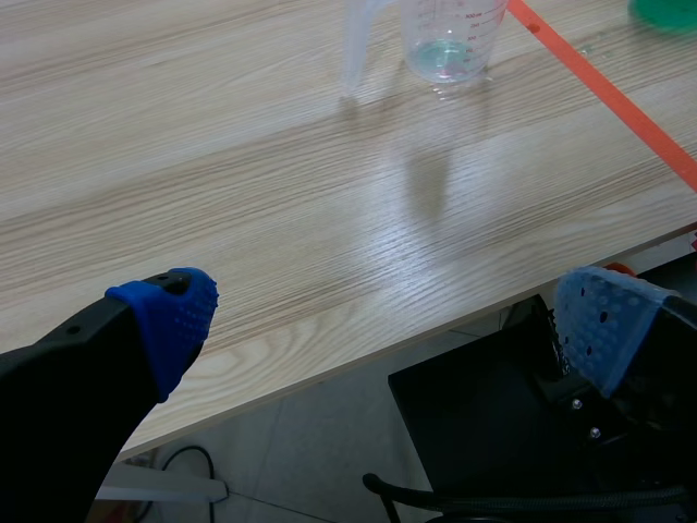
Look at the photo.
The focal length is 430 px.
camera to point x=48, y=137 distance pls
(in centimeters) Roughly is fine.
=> About 36 cm.
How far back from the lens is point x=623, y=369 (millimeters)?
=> About 87 mm.
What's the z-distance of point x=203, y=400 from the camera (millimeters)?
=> About 247 mm.
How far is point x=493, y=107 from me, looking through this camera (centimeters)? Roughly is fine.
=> About 34 cm.
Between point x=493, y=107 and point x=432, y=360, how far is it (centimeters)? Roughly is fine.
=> About 27 cm.
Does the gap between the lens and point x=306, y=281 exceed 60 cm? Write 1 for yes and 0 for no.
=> 0
